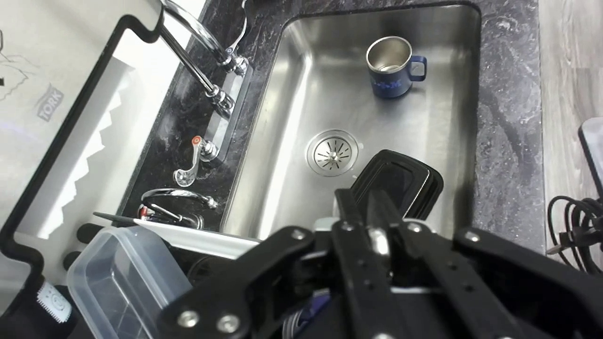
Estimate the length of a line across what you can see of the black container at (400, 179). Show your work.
Real size ≈ 15.3 cm
Edge pixels: (361, 172), (431, 209)
Size in the image = √((431 - 361)² + (209 - 172)²) = 79 px
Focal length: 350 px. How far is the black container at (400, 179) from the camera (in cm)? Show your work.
Depth = focal length · real size / size in the image = 350 · 15.3 / 79 = 67.8 cm
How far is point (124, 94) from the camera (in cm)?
38.8
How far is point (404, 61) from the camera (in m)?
0.77
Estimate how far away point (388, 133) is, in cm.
76.5
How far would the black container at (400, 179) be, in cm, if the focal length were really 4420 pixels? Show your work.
Depth = focal length · real size / size in the image = 4420 · 15.3 / 79 = 856.0 cm
